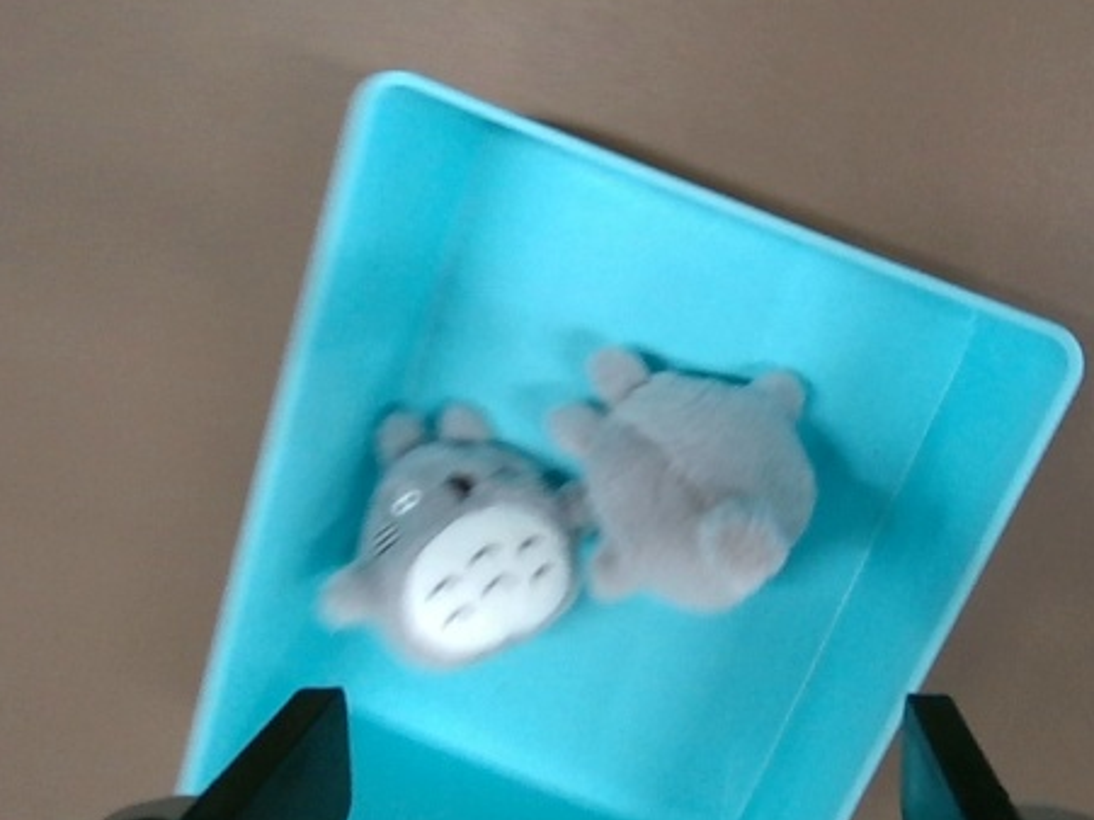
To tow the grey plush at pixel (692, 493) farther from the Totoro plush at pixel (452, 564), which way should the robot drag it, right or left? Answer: Right.
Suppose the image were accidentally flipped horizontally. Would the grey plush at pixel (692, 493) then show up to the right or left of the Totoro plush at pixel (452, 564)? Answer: Left.
